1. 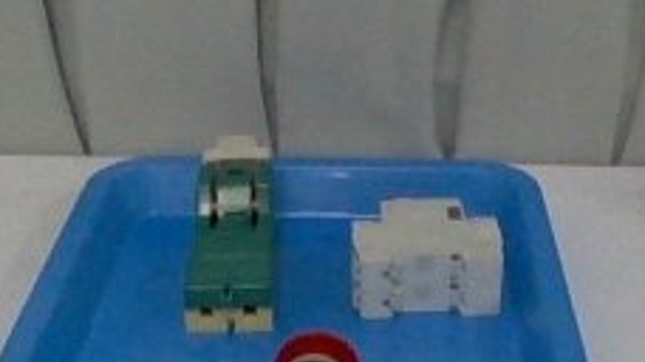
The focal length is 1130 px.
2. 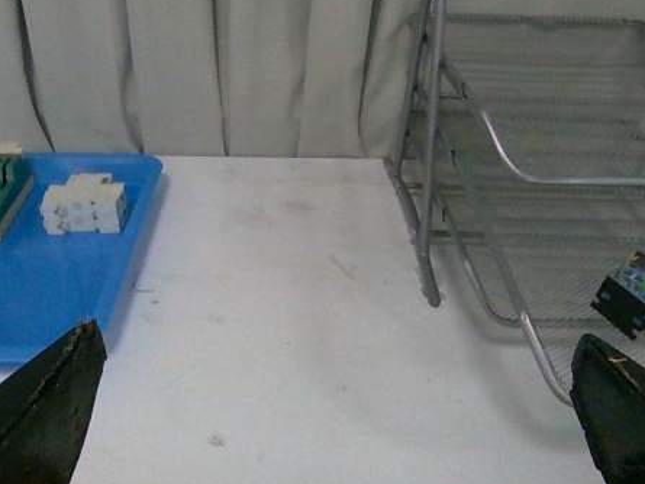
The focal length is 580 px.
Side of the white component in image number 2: left.
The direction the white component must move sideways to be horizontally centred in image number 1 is left.
